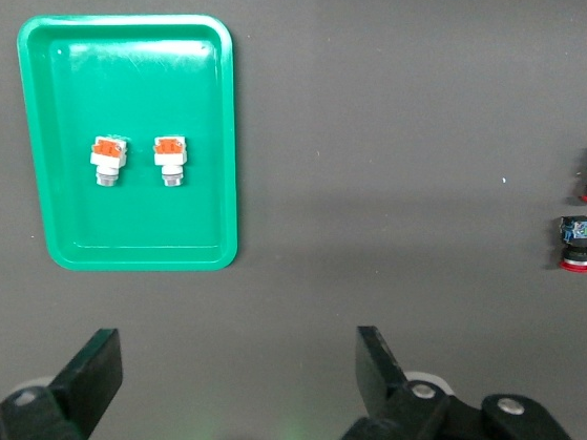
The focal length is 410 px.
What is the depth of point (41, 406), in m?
0.102
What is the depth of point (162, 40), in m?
0.519
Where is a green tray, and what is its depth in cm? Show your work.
Position in the image: (138, 80)
Opposite edges: (124, 16), (130, 270)
Size in the image = √((130 - 124)² + (270 - 16)²) = 254 px
Physical size ≈ 33.3 cm
Distance from the camera = focal length · physical size / size in the image = 410 · 33.3 / 254 = 53.8 cm
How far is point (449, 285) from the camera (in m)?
0.606
